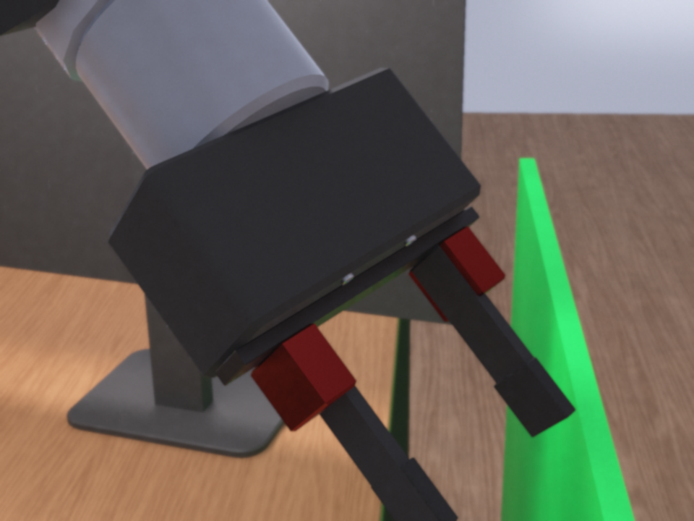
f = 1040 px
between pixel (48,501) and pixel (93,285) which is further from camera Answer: pixel (93,285)
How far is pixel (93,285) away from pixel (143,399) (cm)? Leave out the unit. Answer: 34.4
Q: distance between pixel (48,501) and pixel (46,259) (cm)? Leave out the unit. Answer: 26.5
